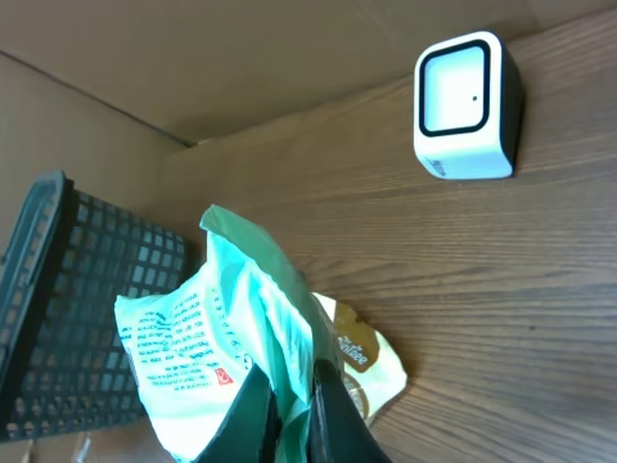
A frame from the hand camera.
The surface at (350, 273) has a depth from the camera of 53.2 cm.
Looking through the camera, the scanner @ (467, 106) is about 39.9 cm away.
The z-distance from the camera to the surface at (292, 349) is 8.8 cm.
Looking through the camera, the surface at (26, 126) is about 84.7 cm away.
The surface at (90, 311) and the surface at (124, 95) differ in depth, and the closer of them is the surface at (90, 311).
The distance from the camera to the surface at (570, 43) is 42.3 cm.
The photo places the surface at (16, 139) at a depth of 83.5 cm.
The scanner @ (467, 106) and the surface at (350, 273) are 23.8 cm apart.
